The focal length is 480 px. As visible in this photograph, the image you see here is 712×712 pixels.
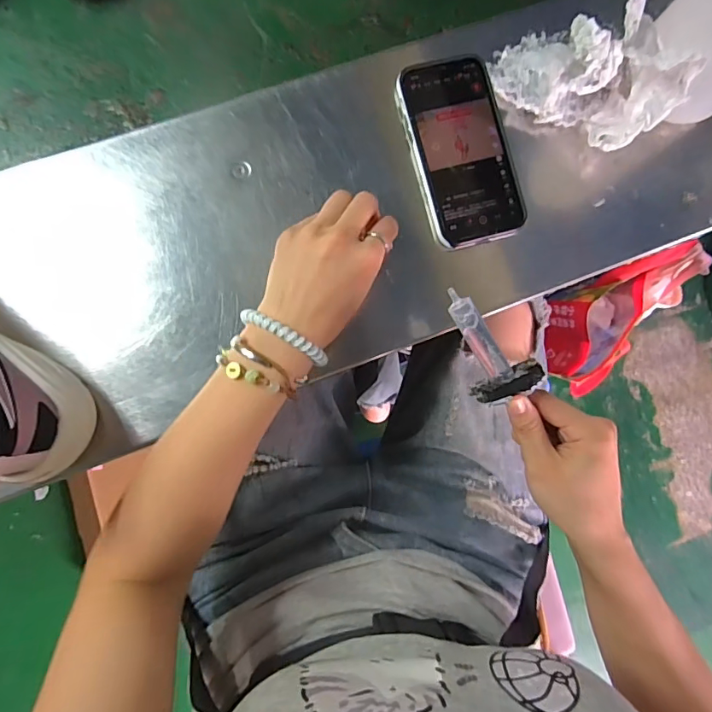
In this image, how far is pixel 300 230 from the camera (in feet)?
1.077

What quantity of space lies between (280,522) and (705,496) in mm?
1270

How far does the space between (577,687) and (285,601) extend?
9.02 inches

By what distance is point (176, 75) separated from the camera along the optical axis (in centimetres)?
41.9

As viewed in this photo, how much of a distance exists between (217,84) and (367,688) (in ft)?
1.505

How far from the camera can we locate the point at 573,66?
0.381 m

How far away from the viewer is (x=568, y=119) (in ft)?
1.316

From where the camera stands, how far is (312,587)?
0.404 m

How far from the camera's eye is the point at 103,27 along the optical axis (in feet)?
1.375

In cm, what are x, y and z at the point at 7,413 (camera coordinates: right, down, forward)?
(-21.0, 3.5, 30.0)

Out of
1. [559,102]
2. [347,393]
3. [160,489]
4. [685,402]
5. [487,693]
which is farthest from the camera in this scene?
[685,402]

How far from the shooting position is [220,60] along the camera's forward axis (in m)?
0.421

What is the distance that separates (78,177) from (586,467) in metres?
0.443

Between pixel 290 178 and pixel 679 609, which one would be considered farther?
pixel 679 609

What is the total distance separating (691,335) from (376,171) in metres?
1.188

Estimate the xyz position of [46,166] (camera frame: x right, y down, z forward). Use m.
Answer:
(-0.245, -0.150, 0.394)

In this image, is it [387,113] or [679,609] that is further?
[679,609]

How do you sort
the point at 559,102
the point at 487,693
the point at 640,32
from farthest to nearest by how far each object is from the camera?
the point at 559,102 → the point at 640,32 → the point at 487,693

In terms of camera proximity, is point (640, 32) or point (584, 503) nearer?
point (584, 503)

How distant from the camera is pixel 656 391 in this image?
121.3 cm

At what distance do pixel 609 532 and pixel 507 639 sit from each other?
0.442 feet

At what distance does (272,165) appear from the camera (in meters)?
0.392

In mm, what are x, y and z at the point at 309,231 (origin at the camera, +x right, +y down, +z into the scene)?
(-31, -83, 325)
